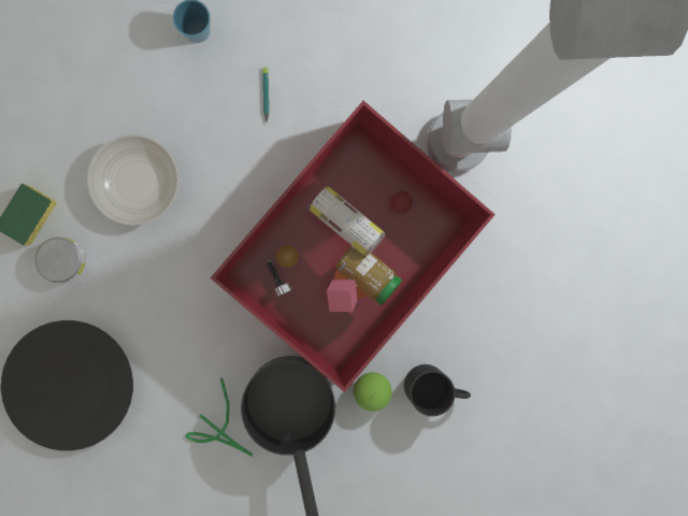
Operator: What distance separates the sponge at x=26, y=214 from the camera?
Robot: about 1.45 m
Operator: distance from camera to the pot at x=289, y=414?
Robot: about 1.51 m
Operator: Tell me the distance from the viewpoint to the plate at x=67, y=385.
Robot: about 1.49 m
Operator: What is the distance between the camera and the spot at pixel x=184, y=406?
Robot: about 1.50 m
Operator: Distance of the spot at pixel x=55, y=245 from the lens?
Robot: about 1.46 m
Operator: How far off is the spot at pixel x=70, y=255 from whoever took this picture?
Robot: about 1.46 m
